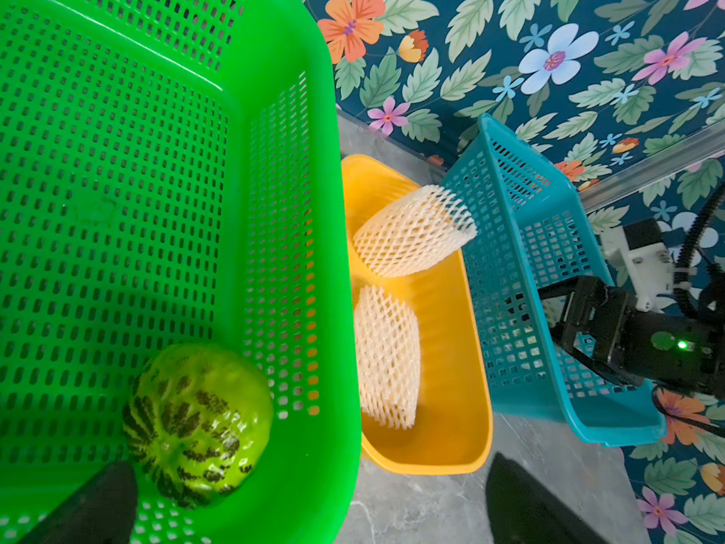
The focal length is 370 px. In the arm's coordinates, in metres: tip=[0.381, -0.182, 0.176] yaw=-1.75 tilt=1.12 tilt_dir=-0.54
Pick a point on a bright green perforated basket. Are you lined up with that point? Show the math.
Bright green perforated basket: at (37, 166)
Spot straight below the gripper: (192, 489)
Gap right in the picture ≈ -0.107 m
Gap up in the picture ≈ 0.166 m
Picture right, in the arm's axes = (cos(yaw), sin(yaw)) = (cos(-1.75), sin(-1.75)) = (-0.178, -0.984)
Picture up, in the arm's axes = (-sin(yaw), cos(yaw)) = (0.984, -0.178)
Move = gap right · picture right + gap up · picture up = -0.107 · (-0.178, -0.984) + 0.166 · (0.984, -0.178) = (0.182, 0.076) m
Target = tip + move = (0.381, -0.182) + (0.182, 0.076) = (0.563, -0.106) m
Distance to move = √(0.182² + 0.076²) = 0.197 m
Lined up (within 0.02 m)? 0.197 ≥ 0.02, so no
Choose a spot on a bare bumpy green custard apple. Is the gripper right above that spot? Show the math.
Bare bumpy green custard apple: at (197, 424)
Spot straight below the gripper: (192, 489)
Gap right in the picture ≈ -0.004 m
Gap up in the picture ≈ 0.024 m
Picture right, in the arm's axes = (cos(yaw), sin(yaw)) = (cos(-1.75), sin(-1.75)) = (-0.178, -0.984)
Picture up, in the arm's axes = (-sin(yaw), cos(yaw)) = (0.984, -0.178)
Move = gap right · picture right + gap up · picture up = -0.004 · (-0.178, -0.984) + 0.024 · (0.984, -0.178) = (0.024, 0.000) m
Target = tip + move = (0.381, -0.182) + (0.024, 0.000) = (0.405, -0.182) m
Distance to move = √(0.024² + 0.000²) = 0.024 m
Lined up (within 0.02 m)? 0.024 ≥ 0.02, so no
